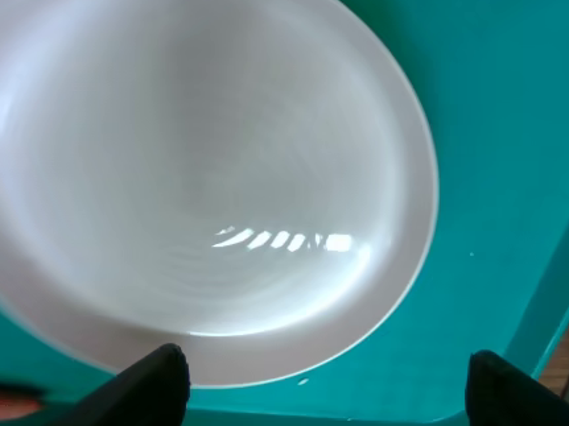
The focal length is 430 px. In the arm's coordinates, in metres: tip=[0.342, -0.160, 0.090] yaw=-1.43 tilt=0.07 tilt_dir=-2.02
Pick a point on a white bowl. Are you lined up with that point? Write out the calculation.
White bowl: pixel (176, 161)
Spot straight below the gripper: (313, 186)
Error right in the picture ≈ -0.055 m
Error up in the picture ≈ 0.012 m
Picture right, in the arm's axes = (cos(yaw), sin(yaw)) = (cos(-1.43), sin(-1.43)) = (0.140, -0.990)
Picture up, in the arm's axes = (-sin(yaw), cos(yaw)) = (0.990, 0.140)
Move = error right × picture right + error up × picture up = -0.055 × (0.140, -0.990) + 0.012 × (0.990, 0.140) = (0.004, 0.056) m
Target = tip + move = (0.342, -0.160) + (0.004, 0.056) = (0.346, -0.104) m
Distance to move = √(0.004² + 0.056²) = 0.056 m
Lined up (within 0.02 m)? 0.056 ≥ 0.02, so no
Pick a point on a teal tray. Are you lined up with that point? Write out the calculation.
Teal tray: pixel (557, 63)
Spot straight below the gripper: (313, 186)
Error right in the picture ≈ 0.092 m
Error up in the picture ≈ 0.050 m
Picture right, in the arm's axes = (cos(yaw), sin(yaw)) = (cos(-1.43), sin(-1.43)) = (0.140, -0.990)
Picture up, in the arm's axes = (-sin(yaw), cos(yaw)) = (0.990, 0.140)
Move = error right × picture right + error up × picture up = 0.092 × (0.140, -0.990) + 0.050 × (0.990, 0.140) = (0.062, -0.084) m
Target = tip + move = (0.342, -0.160) + (0.062, -0.084) = (0.404, -0.244) m
Distance to move = √(0.062² + (-0.084)²) = 0.104 m
Lined up (within 0.02 m)? 0.104 ≥ 0.02, so no
